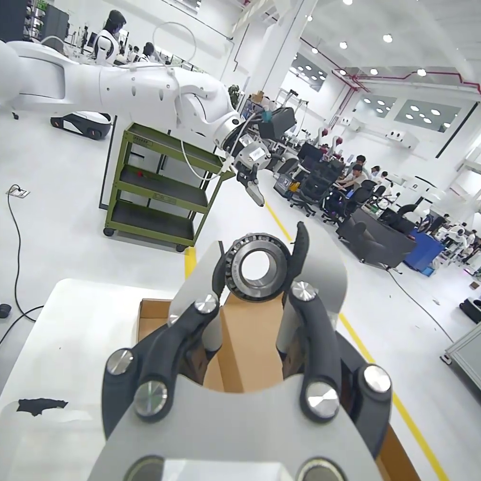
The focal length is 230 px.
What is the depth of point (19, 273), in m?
1.132
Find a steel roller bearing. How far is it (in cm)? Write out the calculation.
Location: (268, 287)
Edges: (249, 300), (262, 233)
Size in pixels = √((262 - 249)² + (300 - 233)²) = 68 px
Actual size ≈ 3.7 cm
Distance = focal length · actual size / size in pixels = 230 · 3.7 / 68 = 12.5 cm
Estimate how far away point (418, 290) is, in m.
3.522
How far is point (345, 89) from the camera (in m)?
6.581
